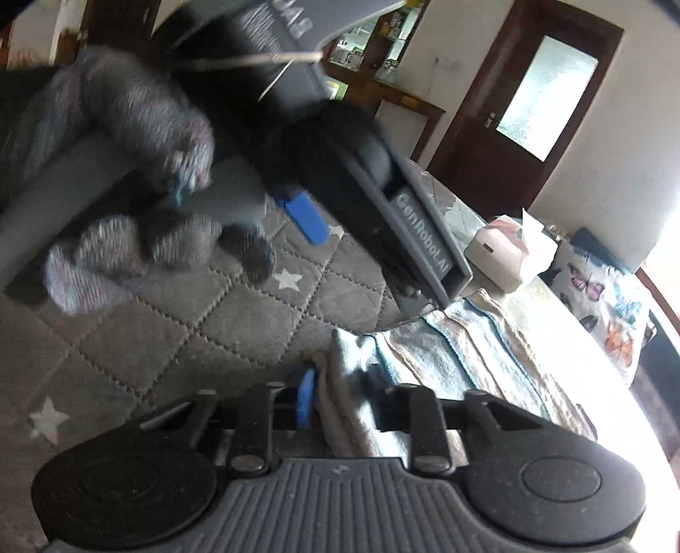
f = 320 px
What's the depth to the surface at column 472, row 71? 1.76 m
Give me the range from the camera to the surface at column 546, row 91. 1.60 m
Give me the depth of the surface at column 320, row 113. 0.08 m
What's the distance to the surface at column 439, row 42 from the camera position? 1.89 m
